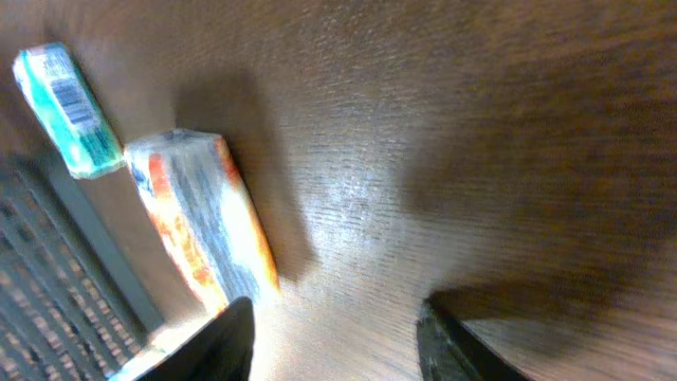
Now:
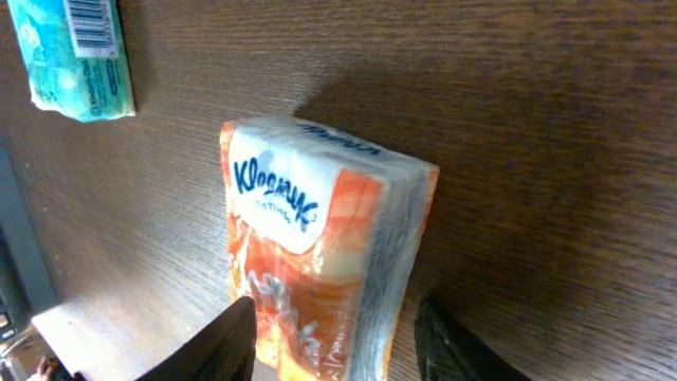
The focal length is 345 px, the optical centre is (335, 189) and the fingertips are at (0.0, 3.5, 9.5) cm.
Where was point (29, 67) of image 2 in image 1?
[60, 150]
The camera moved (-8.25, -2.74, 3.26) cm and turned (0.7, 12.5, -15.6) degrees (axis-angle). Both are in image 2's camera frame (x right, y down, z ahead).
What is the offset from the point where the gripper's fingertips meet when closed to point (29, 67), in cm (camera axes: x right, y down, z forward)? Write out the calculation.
Match in image 1: (60, 150)
Lens distortion: small
With the camera's turn undone = (60, 150) rotated by (-0.7, -12.5, 15.6) degrees = (-62, 45)
Shift in x = -62 − 29 = -91 px
Pixels from centre = -62 − 335 = -397 px
Depth = (focal length × move right − pixels from centre × move ahead) / shift = (345 × (-8.25) − (-397) × 3.26) / (-91) = (-2846.25 − (-1294.22)) / (-91) = -1552.03 / (-91) = 17.1 cm
Right of the camera ≈ -15.4 cm
Down from the camera ≈ -6.1 cm
Offset = (right, down, depth) − fingertips = (-15.4, -6.1, 17.1) − (0.0, 3.5, 9.5) = (-15.4, -9.6, 7.6) cm
Would the fingertips close on that exact spot? no
